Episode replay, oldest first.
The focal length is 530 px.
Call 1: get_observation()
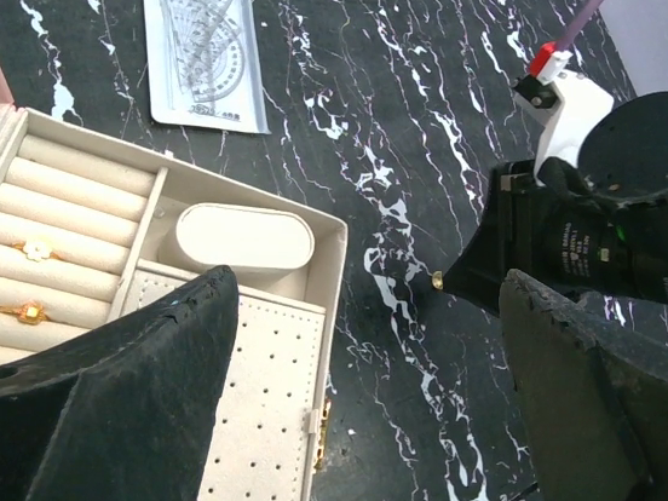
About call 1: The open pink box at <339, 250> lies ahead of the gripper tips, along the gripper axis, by 9 centimeters.
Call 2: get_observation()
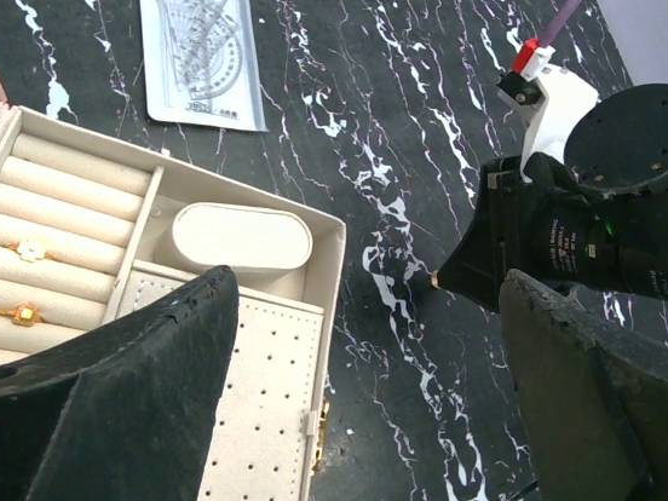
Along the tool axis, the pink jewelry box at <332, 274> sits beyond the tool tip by 8 centimeters.
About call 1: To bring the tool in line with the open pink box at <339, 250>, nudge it left.
